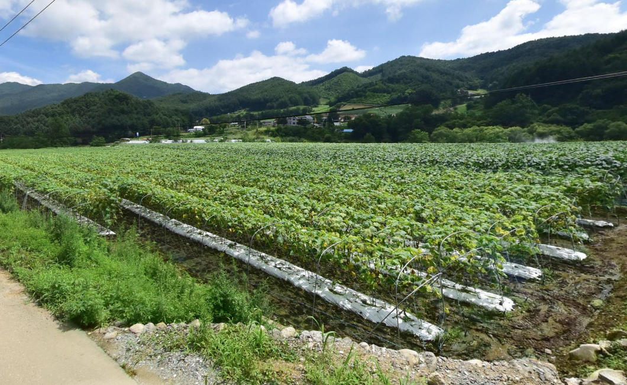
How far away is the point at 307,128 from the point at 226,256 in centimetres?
6391

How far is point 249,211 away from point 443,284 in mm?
4478

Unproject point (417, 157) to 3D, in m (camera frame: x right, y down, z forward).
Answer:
(6.74, -2.29, 19.41)

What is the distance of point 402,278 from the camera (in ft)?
15.4

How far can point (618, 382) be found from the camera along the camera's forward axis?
121 inches

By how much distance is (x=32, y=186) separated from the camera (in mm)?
12547

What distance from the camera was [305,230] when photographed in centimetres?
584

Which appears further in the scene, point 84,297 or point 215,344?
point 84,297

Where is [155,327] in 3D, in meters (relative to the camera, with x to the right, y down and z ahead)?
(-2.16, 1.84, 4.11)

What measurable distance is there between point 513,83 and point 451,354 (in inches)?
2677

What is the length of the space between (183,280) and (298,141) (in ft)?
192

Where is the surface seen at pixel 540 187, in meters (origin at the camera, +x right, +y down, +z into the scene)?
(6.56, -0.14, 8.66)

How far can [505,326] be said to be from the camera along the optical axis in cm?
474

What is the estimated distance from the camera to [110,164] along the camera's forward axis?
2203 cm

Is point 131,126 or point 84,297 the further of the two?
point 131,126

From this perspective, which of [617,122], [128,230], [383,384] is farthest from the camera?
[617,122]

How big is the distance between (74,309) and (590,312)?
792 centimetres

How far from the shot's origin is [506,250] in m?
5.73

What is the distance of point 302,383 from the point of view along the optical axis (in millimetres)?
3076

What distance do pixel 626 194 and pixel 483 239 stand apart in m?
10.1

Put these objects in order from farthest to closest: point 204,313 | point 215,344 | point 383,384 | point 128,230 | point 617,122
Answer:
1. point 617,122
2. point 128,230
3. point 204,313
4. point 215,344
5. point 383,384

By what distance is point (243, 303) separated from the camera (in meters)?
4.49

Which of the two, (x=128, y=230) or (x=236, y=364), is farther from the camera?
(x=128, y=230)
